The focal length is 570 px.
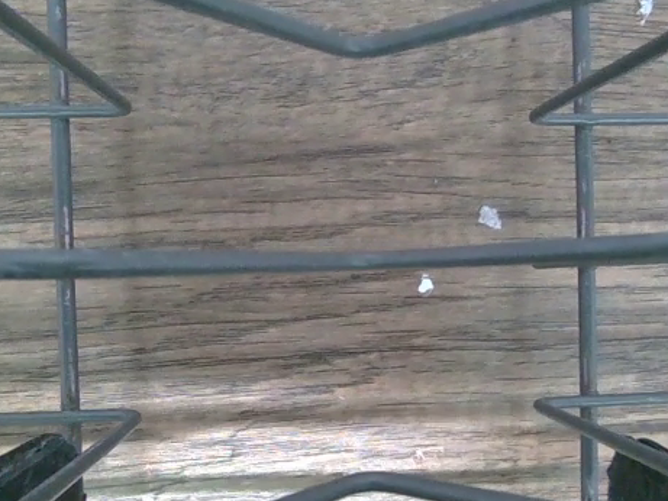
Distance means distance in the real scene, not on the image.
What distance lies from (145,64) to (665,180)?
13.2cm

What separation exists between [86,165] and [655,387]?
0.499 ft

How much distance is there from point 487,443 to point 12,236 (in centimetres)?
12.6

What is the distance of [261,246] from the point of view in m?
0.137

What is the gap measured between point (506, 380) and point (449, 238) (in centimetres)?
3.8

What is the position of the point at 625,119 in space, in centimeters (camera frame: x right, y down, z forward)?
(7.3, -3.3, 14.2)

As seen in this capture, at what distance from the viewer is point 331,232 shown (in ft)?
0.452

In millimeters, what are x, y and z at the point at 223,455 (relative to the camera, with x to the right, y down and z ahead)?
(-27, 50, 137)

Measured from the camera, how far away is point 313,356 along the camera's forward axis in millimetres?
138

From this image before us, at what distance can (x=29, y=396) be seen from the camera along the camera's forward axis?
0.439 ft

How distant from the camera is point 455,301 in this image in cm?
13.9

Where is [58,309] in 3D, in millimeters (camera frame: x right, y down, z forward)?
(-64, 14, 132)

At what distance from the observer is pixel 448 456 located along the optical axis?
0.140 meters

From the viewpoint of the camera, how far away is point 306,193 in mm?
137

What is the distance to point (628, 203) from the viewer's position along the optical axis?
14.2 centimetres

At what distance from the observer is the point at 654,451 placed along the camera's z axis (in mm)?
82

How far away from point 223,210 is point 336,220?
2.7 centimetres

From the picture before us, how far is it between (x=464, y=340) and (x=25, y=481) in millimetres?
98
